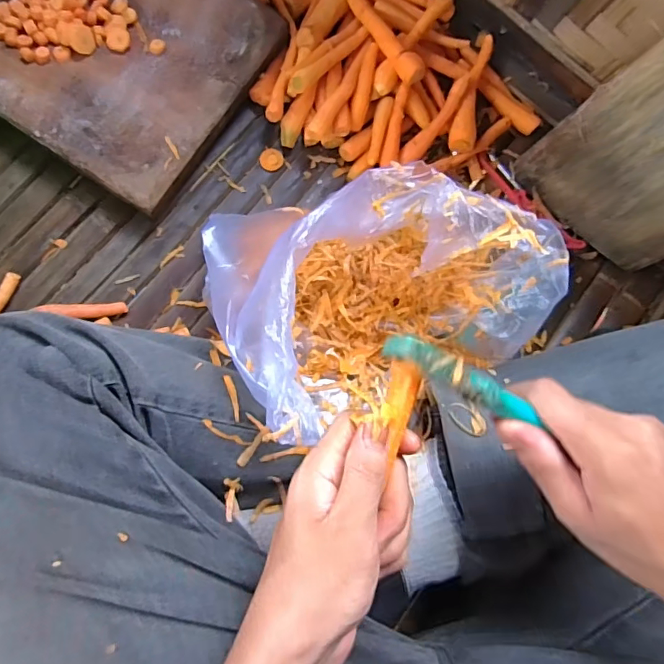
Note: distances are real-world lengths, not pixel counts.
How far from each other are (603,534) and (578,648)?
0.377 feet

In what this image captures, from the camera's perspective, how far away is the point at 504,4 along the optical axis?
44.9 cm

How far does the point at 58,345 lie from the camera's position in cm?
29.4

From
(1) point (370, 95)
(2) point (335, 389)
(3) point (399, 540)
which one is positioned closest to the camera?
(3) point (399, 540)

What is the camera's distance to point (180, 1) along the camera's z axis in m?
0.426

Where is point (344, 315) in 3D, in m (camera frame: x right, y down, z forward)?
(0.009, -0.016, 0.415)

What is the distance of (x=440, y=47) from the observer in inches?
19.20

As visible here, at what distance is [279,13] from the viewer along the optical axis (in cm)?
45.1

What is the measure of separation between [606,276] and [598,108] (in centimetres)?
17.6

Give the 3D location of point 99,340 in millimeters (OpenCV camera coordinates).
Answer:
(-151, 5, 312)

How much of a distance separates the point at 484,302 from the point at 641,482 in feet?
0.506

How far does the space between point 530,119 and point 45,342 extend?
46.9 cm

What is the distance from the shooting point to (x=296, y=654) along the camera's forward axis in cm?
23.5

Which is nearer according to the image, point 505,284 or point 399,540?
point 399,540

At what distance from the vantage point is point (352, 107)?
0.448m

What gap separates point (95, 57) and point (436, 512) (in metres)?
0.468

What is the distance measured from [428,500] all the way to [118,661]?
0.689 feet

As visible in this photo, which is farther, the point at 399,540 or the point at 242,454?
the point at 242,454

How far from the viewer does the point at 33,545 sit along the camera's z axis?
27.0 cm

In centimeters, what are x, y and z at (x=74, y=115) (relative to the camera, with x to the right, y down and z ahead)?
(-22.3, -18.7, 39.5)

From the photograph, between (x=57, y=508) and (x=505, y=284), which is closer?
(x=57, y=508)

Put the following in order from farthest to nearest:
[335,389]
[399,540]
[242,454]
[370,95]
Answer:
[370,95], [335,389], [242,454], [399,540]

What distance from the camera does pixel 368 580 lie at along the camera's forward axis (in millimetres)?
239
